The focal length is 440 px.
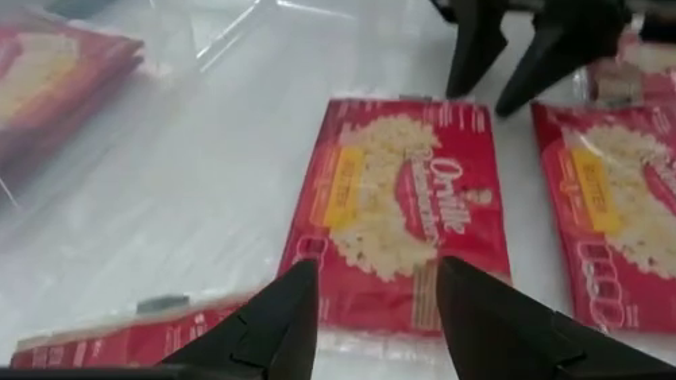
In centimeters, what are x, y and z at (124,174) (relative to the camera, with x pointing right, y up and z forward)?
(-13.1, 0.9, 26.8)

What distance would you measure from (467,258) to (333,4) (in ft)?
1.02

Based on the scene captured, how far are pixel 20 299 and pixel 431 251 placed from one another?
0.20 meters

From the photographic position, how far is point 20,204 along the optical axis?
247mm

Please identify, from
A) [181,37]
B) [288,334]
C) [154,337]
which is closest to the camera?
[288,334]

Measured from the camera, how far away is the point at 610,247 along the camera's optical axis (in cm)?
21.1

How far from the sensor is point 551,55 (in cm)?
26.2

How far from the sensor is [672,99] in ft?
0.95

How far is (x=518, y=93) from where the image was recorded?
26.9cm

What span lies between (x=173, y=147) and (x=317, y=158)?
100 millimetres

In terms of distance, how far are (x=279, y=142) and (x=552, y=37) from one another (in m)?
0.18

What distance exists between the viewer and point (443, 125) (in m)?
0.27

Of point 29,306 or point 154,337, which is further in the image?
point 29,306

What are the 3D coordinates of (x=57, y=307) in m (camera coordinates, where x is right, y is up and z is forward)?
(-0.134, -0.057, 0.205)

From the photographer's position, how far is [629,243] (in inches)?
8.33

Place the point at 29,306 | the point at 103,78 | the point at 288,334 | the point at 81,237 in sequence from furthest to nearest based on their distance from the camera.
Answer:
1. the point at 103,78
2. the point at 81,237
3. the point at 29,306
4. the point at 288,334

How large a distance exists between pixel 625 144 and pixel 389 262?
0.17 metres

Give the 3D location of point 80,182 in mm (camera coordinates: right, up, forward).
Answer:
(-156, 4, 262)

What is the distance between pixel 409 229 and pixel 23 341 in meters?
0.19

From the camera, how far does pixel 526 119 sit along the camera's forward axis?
29.9cm

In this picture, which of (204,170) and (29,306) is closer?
(29,306)

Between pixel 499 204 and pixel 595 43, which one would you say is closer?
pixel 499 204

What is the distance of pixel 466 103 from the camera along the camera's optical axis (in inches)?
11.23
